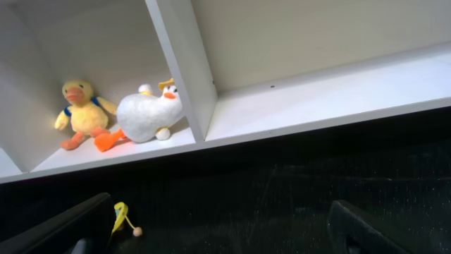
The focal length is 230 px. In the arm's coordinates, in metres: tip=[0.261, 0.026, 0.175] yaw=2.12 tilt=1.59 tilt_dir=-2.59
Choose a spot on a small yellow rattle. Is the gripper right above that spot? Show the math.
Small yellow rattle: pixel (121, 213)
Where the gripper would land: below the image
Offset right in the image ~ -0.199 m
Offset up in the image ~ 0.162 m
Image right, in the arm's axes = (cos(yaw), sin(yaw)) = (cos(2.12), sin(2.12)) = (-0.522, 0.853)
Image up, in the arm's axes = (-sin(yaw), cos(yaw)) = (-0.853, -0.522)
Move = offset right * image right + offset up * image up = -0.199 * (-0.522, 0.853) + 0.162 * (-0.853, -0.522) = (-0.034, -0.254) m
New position = tip + move = (0.261, 0.026) + (-0.034, -0.254) = (0.227, -0.228) m
Distance to move = sqrt((-0.034)**2 + (-0.254)**2) = 0.256 m
Lined up (within 0.02 m)? 0.256 >= 0.02, so no
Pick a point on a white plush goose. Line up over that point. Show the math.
White plush goose: pixel (146, 115)
Where the gripper would land: below the image
Offset right in the image ~ -0.133 m
Offset up in the image ~ 0.235 m
Image right, in the arm's axes = (cos(yaw), sin(yaw)) = (cos(2.12), sin(2.12)) = (-0.522, 0.853)
Image up, in the arm's axes = (-sin(yaw), cos(yaw)) = (-0.853, -0.522)
Move = offset right * image right + offset up * image up = -0.133 * (-0.522, 0.853) + 0.235 * (-0.853, -0.522) = (-0.131, -0.236) m
New position = tip + move = (0.261, 0.026) + (-0.131, -0.236) = (0.130, -0.210) m
Distance to move = sqrt((-0.131)**2 + (-0.236)**2) = 0.270 m
Lined up already (within 0.02 m)? 0.270 >= 0.02, so no
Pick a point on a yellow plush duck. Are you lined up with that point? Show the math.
Yellow plush duck: pixel (80, 112)
Where the gripper would land: below the image
Offset right in the image ~ -0.292 m
Offset up in the image ~ 0.316 m
Image right, in the arm's axes = (cos(yaw), sin(yaw)) = (cos(2.12), sin(2.12)) = (-0.522, 0.853)
Image up, in the arm's axes = (-sin(yaw), cos(yaw)) = (-0.853, -0.522)
Move = offset right * image right + offset up * image up = -0.292 * (-0.522, 0.853) + 0.316 * (-0.853, -0.522) = (-0.117, -0.414) m
New position = tip + move = (0.261, 0.026) + (-0.117, -0.414) = (0.144, -0.388) m
Distance to move = sqrt((-0.117)**2 + (-0.414)**2) = 0.430 m
Lined up (within 0.02 m)? 0.430 >= 0.02, so no
